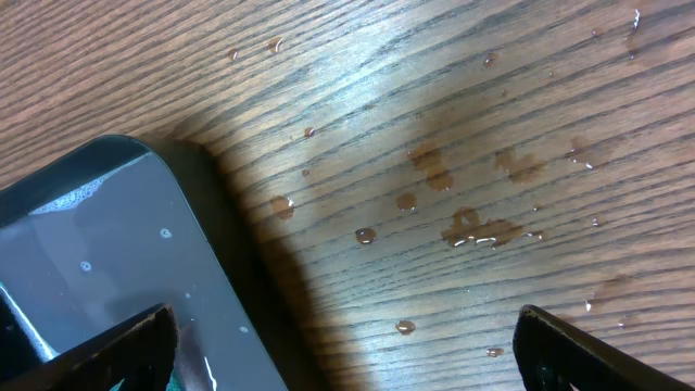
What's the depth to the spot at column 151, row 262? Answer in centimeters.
19.3 centimeters
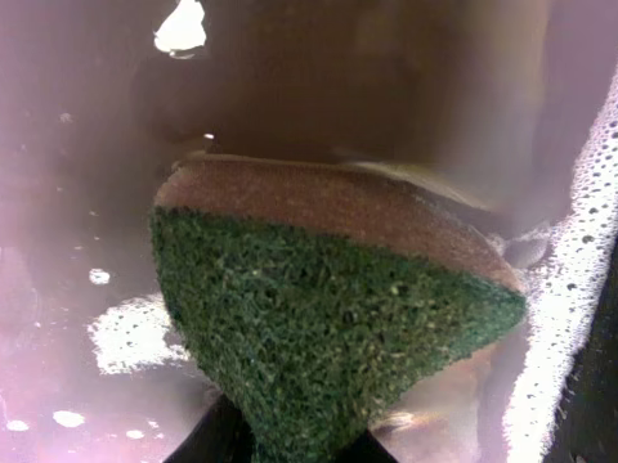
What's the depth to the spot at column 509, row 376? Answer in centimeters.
9.4 centimeters
